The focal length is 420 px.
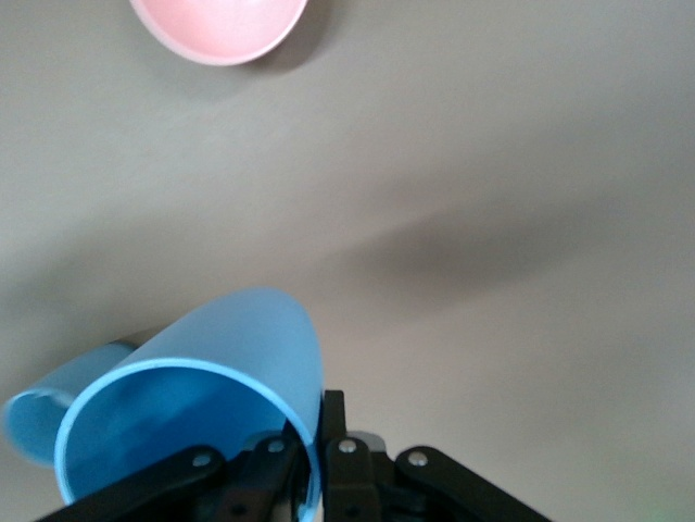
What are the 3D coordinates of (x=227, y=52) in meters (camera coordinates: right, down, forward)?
(-0.093, -0.160, 0.318)

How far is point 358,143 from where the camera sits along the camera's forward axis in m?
0.372

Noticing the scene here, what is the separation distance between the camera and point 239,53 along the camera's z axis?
0.316 m

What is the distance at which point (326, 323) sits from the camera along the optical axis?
426mm

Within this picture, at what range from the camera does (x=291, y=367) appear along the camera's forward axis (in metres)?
0.134

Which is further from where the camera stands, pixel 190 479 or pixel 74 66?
pixel 74 66

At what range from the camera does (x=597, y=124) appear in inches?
14.20

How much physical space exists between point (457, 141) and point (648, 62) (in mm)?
166

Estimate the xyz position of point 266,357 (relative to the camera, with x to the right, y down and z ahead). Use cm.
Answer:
(-2.5, 2.9, 12.7)

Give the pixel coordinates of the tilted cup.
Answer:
(217, 371)

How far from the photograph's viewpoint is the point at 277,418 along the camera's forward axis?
0.186 metres

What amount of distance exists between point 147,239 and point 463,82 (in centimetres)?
32.4

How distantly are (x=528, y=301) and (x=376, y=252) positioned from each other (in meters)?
0.158

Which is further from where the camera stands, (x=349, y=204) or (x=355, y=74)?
(x=349, y=204)

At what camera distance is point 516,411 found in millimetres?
450

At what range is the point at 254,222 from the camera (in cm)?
39.7

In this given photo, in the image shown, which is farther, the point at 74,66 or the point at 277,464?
the point at 74,66

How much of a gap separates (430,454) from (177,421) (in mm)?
114
